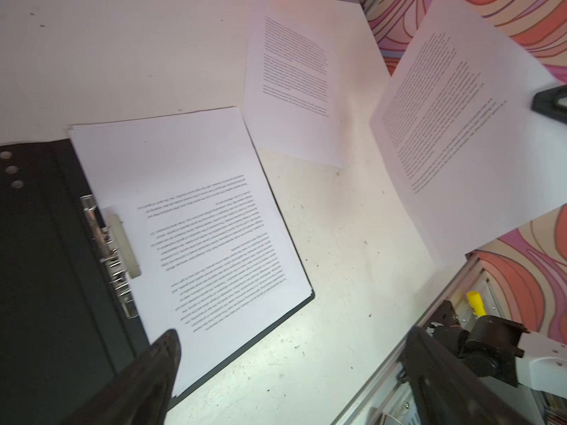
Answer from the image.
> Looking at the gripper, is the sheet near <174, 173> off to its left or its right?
left
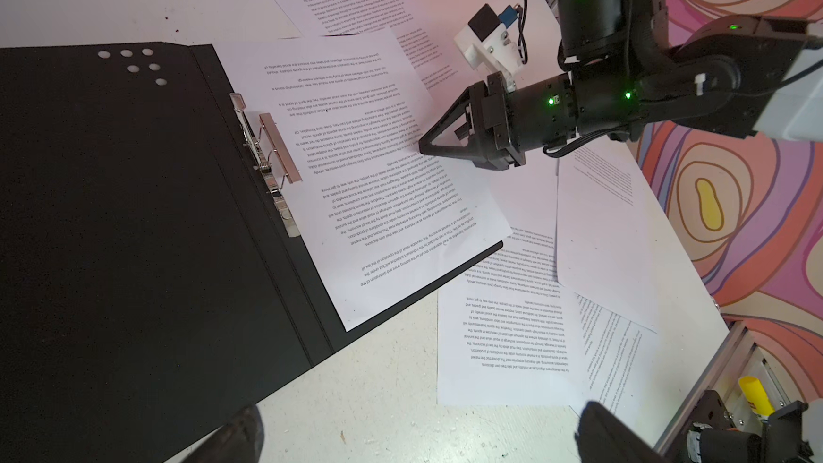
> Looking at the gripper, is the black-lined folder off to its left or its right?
left
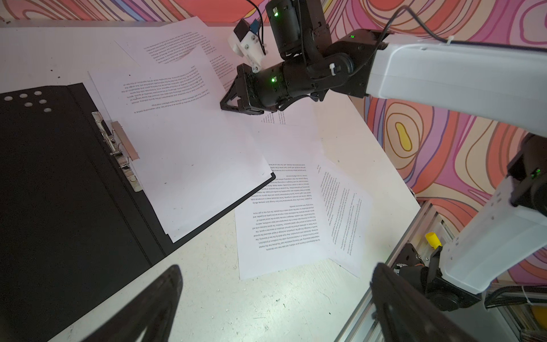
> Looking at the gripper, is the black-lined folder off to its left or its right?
left
